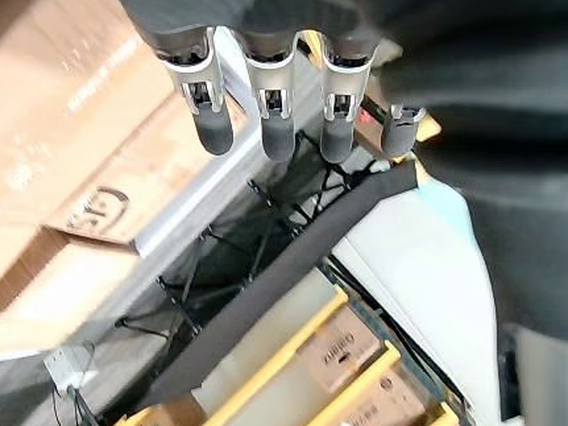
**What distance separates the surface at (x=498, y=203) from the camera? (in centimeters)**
5.8 centimeters

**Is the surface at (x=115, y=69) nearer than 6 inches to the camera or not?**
No

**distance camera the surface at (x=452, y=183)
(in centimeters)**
6.6 centimeters

